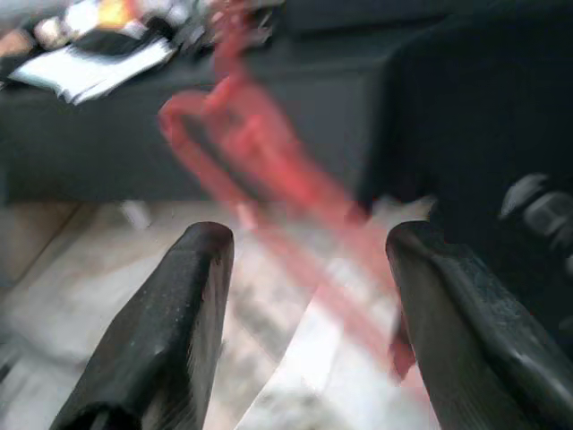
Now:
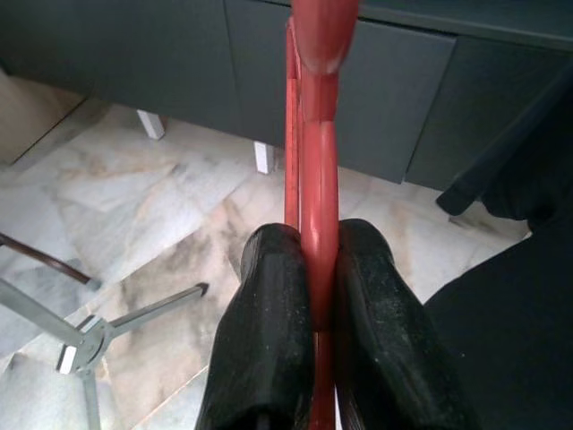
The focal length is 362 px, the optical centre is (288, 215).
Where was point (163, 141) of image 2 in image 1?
[152, 228]
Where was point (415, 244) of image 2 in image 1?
hidden
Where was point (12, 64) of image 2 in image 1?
[7, 193]
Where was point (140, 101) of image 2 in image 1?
[126, 194]
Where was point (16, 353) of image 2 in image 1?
out of view
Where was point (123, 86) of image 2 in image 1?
[109, 185]
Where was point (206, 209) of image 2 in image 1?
hidden
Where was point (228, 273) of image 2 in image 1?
[240, 328]
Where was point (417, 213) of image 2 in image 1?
hidden
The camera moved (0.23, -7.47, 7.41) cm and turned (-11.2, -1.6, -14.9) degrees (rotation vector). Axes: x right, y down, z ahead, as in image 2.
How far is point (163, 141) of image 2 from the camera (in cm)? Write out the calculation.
In image 1: (152, 228)
Lens distortion: small
Without the rotation = (152, 228) rotated by (11.2, 1.6, 14.9) degrees = (171, 123)
Parallax in y = 123 - 141 = -18 px
Pixels from centre = 123 - 215 = -92 px
Depth = (focal length · move down - pixels from centre · move ahead) / parallax = (362 · (-7.47) - (-92) · 7.41) / (-18) = (-2704.14 - (-681.72)) / (-18) = -2022.42 / (-18) = 112.4 cm
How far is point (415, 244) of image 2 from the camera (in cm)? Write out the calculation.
In image 1: hidden, so can't triangulate
Depth ≈ 89.2 cm
